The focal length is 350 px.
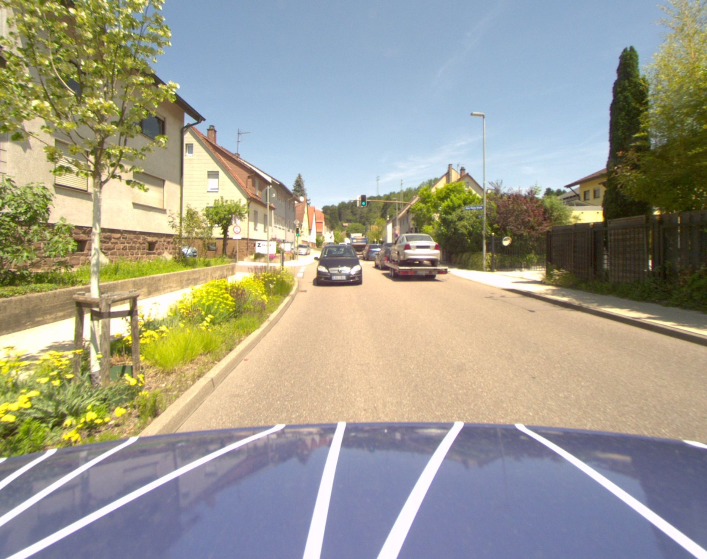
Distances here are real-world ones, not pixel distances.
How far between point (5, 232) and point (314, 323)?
242 inches

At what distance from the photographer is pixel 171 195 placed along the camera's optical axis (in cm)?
1492

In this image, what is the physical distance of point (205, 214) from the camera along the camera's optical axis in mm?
22444

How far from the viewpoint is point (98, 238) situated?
35.4 feet

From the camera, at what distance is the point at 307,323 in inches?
304

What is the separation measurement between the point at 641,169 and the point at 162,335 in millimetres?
12277

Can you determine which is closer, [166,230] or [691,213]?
[691,213]

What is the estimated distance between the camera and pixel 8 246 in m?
6.55

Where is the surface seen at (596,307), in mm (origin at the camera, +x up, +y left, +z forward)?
(-634, -5651, 8400)

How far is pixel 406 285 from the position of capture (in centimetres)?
1412

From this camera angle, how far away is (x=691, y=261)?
288 inches

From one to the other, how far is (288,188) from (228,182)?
12.1 meters

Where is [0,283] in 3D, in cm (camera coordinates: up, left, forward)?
(-7, 674, 641)

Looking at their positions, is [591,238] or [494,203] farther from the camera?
[494,203]

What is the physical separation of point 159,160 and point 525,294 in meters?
10.2

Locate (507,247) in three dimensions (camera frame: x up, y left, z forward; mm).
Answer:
(1608, -7484, 17133)

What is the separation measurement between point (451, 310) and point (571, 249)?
17.6 feet

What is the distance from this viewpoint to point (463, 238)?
20360mm

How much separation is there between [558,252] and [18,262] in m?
14.1

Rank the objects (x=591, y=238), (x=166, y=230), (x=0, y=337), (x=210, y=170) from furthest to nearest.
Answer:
(x=210, y=170), (x=166, y=230), (x=591, y=238), (x=0, y=337)

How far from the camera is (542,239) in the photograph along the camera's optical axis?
17.6 meters

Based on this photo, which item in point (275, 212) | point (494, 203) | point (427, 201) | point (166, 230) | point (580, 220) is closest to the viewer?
point (166, 230)
